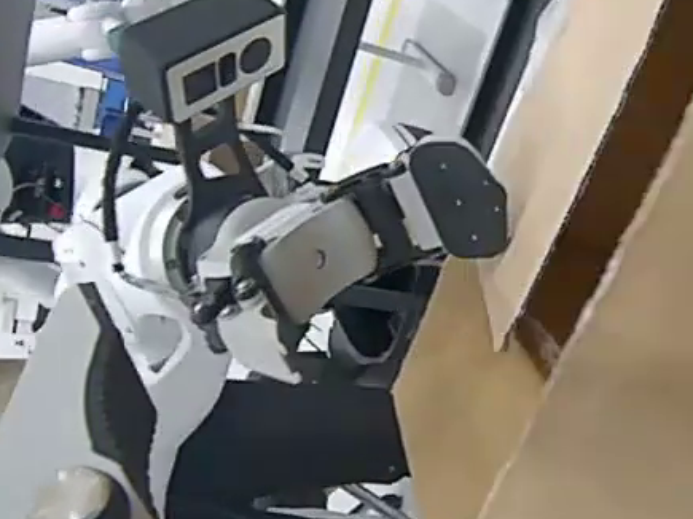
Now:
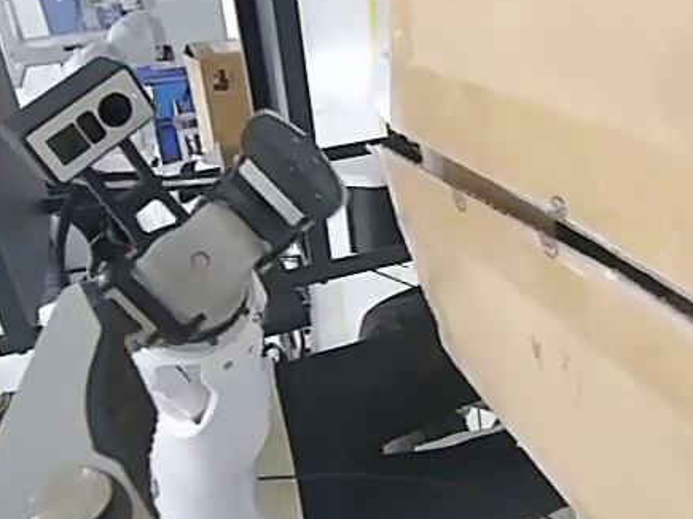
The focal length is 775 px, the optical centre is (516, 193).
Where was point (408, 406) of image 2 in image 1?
[285, 465]
